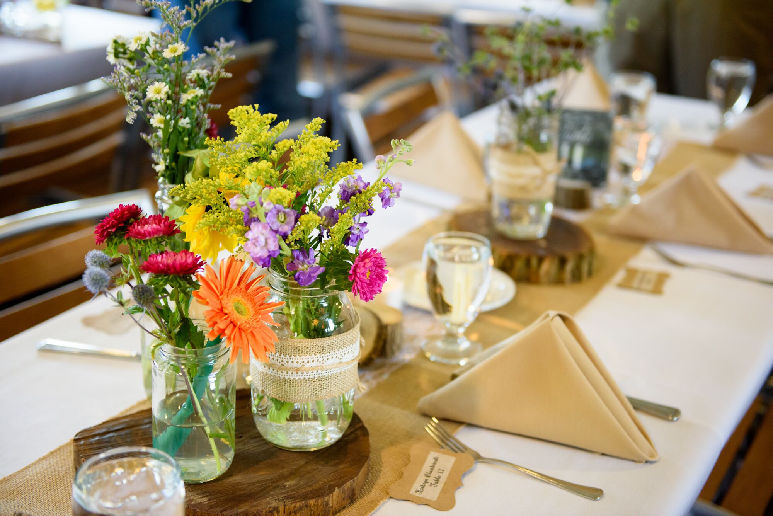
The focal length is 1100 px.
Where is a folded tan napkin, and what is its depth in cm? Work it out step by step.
Location: (545, 392)
Endpoints: (427, 395), (643, 427)
Apparent size = √((643 - 427)² + (427 - 395)²) = 218 px
Actual size ≈ 23.3 cm
Distance = focal length · actual size / apparent size = 1100 · 23.3 / 218 = 117.6 cm
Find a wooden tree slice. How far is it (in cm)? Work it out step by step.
Location: (536, 255)
Endpoints: (450, 225), (592, 264)
Apparent size = √((592 - 450)² + (264 - 225)²) = 147 px
Actual size ≈ 21.2 cm
Distance = focal length · actual size / apparent size = 1100 · 21.2 / 147 = 158.6 cm
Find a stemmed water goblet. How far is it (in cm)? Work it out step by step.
Location: (455, 291)
Endpoints: (450, 362), (460, 231)
Apparent size = √((460 - 450)² + (362 - 231)²) = 131 px
Actual size ≈ 15.8 cm
Distance = focal length · actual size / apparent size = 1100 · 15.8 / 131 = 132.7 cm
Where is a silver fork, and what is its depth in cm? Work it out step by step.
Location: (463, 448)
Endpoints: (424, 428), (600, 498)
Apparent size = √((600 - 424)² + (498 - 428)²) = 189 px
Actual size ≈ 20.0 cm
Distance = focal length · actual size / apparent size = 1100 · 20.0 / 189 = 116.4 cm
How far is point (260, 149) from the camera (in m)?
1.015
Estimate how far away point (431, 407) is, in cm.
120.7
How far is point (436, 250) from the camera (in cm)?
131.5
